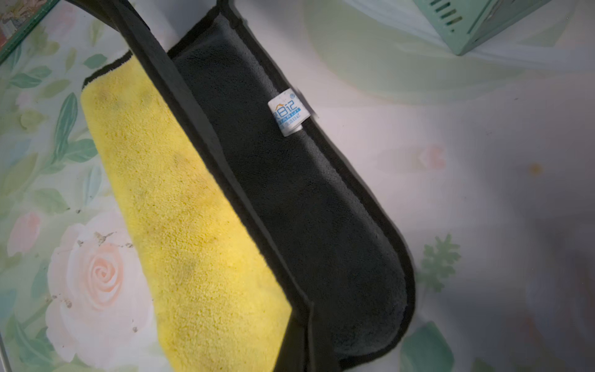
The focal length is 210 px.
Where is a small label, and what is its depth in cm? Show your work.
Position in the image: (286, 106)
Endpoints: (277, 95), (300, 129)
Size in the image = sqrt((300 - 277)^2 + (129 - 95)^2) = 41 px
Physical size: about 3.0 cm
Depth = focal length * physical size / size in the image = 210 * 3.0 / 41 = 15.4 cm
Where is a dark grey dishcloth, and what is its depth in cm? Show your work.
Position in the image: (335, 248)
Endpoints: (209, 26), (389, 343)
Size in the image = sqrt((389 - 209)^2 + (343 - 26)^2) = 365 px
Physical size: about 27.7 cm
Depth = focal length * physical size / size in the image = 210 * 27.7 / 365 = 15.9 cm
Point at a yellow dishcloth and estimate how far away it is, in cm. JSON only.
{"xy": [222, 305], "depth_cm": 14.7}
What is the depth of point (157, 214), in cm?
16.9
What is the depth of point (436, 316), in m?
0.133
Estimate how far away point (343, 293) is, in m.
0.142
